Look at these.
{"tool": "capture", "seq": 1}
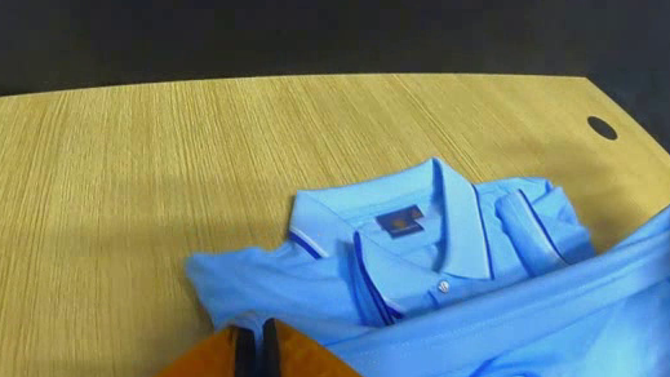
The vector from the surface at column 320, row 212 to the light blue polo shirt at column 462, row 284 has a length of 12.2 centimeters.
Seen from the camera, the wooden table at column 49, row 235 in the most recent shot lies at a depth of 23.6 centimeters.
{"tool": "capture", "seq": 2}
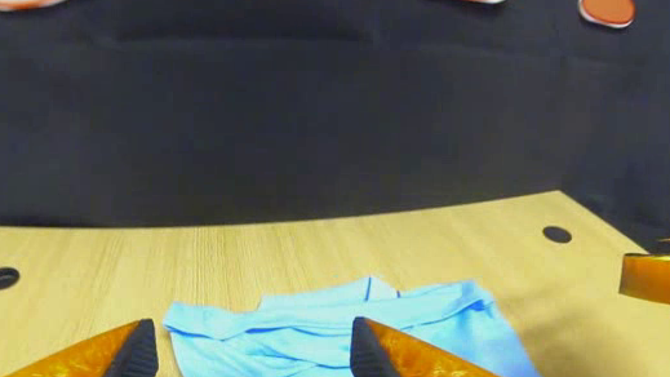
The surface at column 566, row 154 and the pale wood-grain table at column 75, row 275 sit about 83.4 centimeters from each other.
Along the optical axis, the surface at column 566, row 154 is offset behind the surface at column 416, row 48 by 20.3 centimeters.
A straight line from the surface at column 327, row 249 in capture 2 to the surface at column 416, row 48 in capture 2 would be 33.3 centimeters long.
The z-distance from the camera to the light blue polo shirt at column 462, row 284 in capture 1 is 28.4 centimeters.
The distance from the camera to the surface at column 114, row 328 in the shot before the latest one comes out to 20.7 centimeters.
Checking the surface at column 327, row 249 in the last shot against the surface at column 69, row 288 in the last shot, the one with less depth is the surface at column 69, row 288 in the last shot.
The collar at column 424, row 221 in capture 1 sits 32.1 centimeters from the camera.
